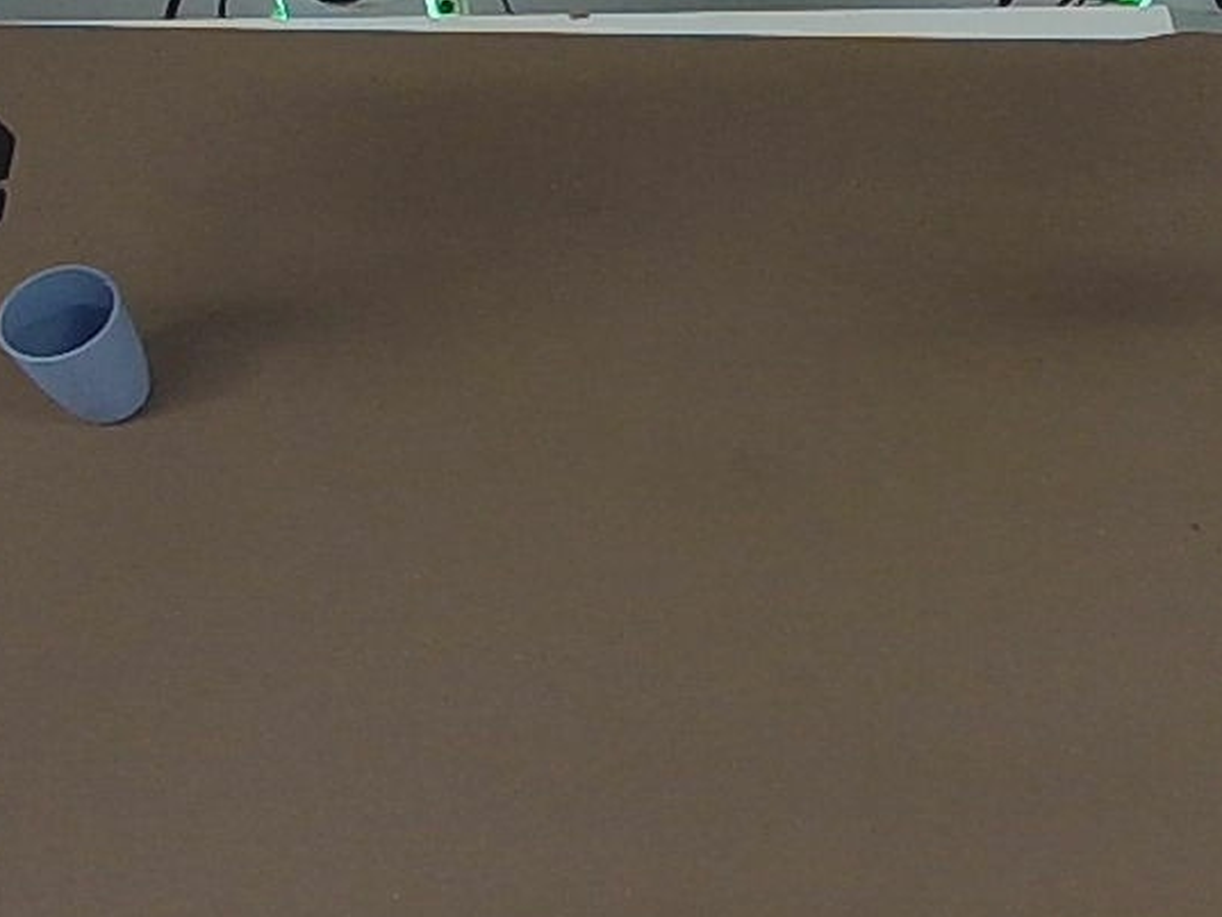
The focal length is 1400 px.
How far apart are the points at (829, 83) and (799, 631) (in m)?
0.50
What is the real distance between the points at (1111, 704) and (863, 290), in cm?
35.8
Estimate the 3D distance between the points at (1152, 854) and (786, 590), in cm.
27.7
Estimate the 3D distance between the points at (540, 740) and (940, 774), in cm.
25.1
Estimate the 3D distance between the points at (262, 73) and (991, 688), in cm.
79.2
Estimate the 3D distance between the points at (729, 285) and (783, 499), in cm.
18.9
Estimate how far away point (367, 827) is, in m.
0.84
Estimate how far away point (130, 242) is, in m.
1.10
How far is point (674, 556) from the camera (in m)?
0.95
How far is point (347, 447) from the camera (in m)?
0.99
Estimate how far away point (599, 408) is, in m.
1.02
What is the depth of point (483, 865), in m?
0.83
